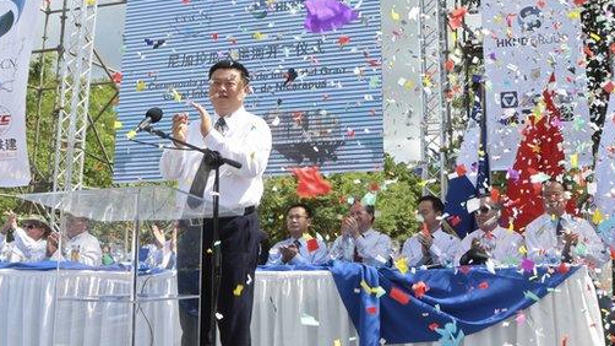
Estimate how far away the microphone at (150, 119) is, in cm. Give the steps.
Opposite edges: (136, 128), (162, 109)
Actual size parallel to the image plane ≈ 12.6 cm
Size in the image = sqrt((162 - 136)^2 + (128 - 109)^2) = 32 px
Focal length ≈ 730 px
Distance = focal length * actual size / size in the image = 730 * 12.6 / 32 = 287.4 cm
